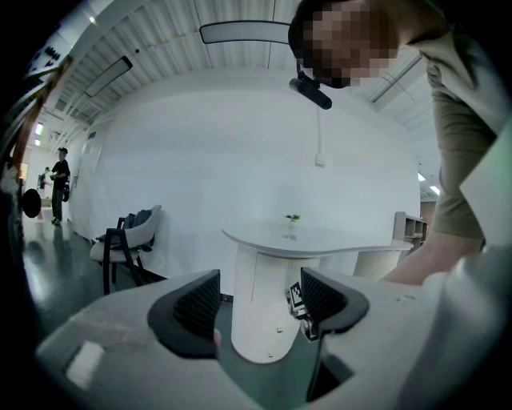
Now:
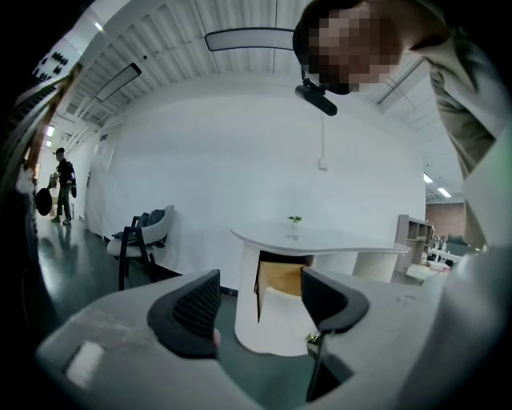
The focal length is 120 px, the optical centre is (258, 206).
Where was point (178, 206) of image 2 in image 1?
[165, 205]
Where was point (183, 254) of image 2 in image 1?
[172, 258]
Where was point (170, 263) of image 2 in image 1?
[158, 267]
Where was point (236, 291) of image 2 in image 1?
[231, 297]
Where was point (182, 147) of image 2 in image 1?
[172, 143]
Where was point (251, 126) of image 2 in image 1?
[245, 120]
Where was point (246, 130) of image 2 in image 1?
[240, 124]
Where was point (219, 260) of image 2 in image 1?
[212, 263]
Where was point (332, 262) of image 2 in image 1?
[332, 262]
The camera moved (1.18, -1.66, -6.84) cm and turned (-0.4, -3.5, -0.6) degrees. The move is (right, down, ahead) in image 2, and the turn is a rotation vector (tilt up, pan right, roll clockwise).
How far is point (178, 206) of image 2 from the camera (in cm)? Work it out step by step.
In image 1: (165, 205)
Lens distortion: too large to triangulate
Depth ≈ 101.0 cm
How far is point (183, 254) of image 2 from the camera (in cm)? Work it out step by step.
In image 1: (172, 258)
Lens distortion: too large to triangulate
Depth ≈ 100.0 cm
